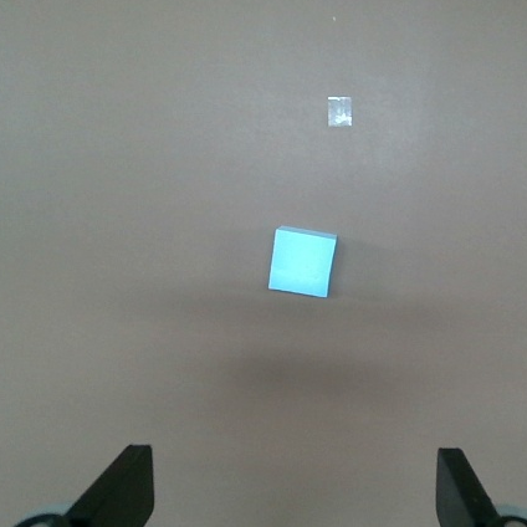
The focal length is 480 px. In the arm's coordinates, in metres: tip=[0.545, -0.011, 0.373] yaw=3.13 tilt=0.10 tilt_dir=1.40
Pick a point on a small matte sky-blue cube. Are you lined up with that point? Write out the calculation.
Small matte sky-blue cube: pixel (302, 260)
Where the gripper would land: (321, 278)
Error right in the image ~ -0.018 m
Error up in the image ~ 0.019 m
Image right, in the arm's axes = (cos(yaw), sin(yaw)) = (cos(3.13), sin(3.13)) = (-1.000, 0.012)
Image up, in the arm's axes = (-sin(yaw), cos(yaw)) = (-0.012, -1.000)
Move = error right * image right + error up * image up = -0.018 * (-1.000, 0.012) + 0.019 * (-0.012, -1.000) = (0.018, -0.019) m
Target = tip + move = (0.545, -0.011) + (0.018, -0.019) = (0.563, -0.030) m
Distance to move = sqrt(0.018**2 + (-0.019)**2) = 0.026 m
Lined up (within 0.02 m)? 0.026 >= 0.02, so no
